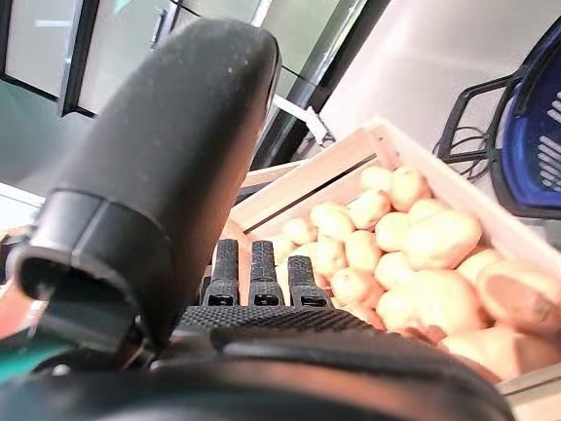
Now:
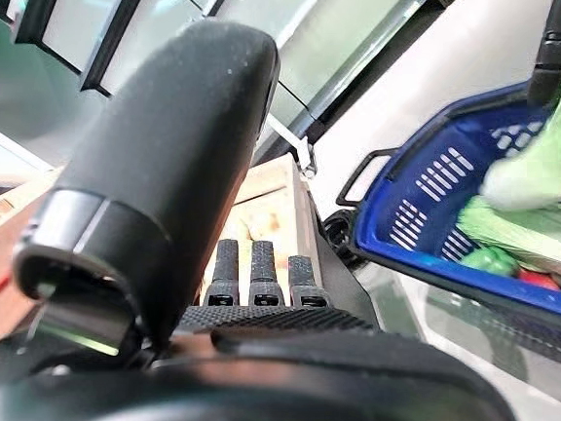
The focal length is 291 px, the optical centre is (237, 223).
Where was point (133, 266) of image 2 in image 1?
on the gripper
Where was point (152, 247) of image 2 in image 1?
on the gripper
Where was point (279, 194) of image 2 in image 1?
[370, 167]
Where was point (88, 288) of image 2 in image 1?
on the gripper
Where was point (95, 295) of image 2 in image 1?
on the gripper
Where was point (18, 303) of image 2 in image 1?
hidden
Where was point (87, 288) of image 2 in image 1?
on the gripper
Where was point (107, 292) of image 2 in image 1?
on the gripper
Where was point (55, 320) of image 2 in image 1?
on the gripper
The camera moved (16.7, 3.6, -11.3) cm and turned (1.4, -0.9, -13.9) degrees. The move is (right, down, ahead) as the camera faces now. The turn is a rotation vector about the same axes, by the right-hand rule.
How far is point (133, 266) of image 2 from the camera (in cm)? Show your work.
Match in image 1: it moves with the camera, so can't triangulate
Depth by eye ≈ 5.1 cm
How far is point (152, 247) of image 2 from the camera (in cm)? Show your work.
Match in image 1: it moves with the camera, so can't triangulate
Depth by eye ≈ 5.3 cm
